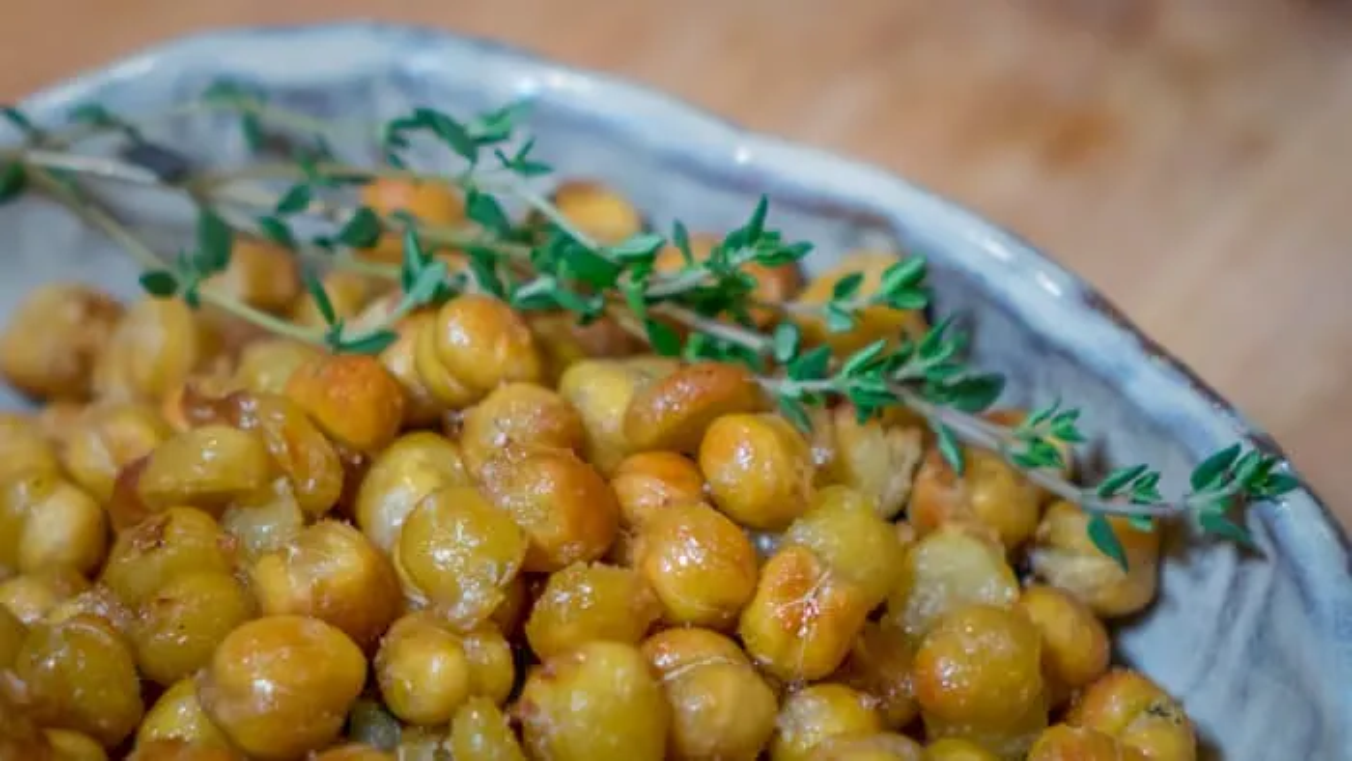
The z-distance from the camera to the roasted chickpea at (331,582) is 16 centimetres.
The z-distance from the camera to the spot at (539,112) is 20 centimetres.
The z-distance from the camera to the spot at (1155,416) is 17 centimetres.
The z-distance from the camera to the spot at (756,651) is 16 centimetres.
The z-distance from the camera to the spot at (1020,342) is 18 centimetres.
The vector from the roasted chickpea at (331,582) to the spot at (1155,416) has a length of 6 centimetres.
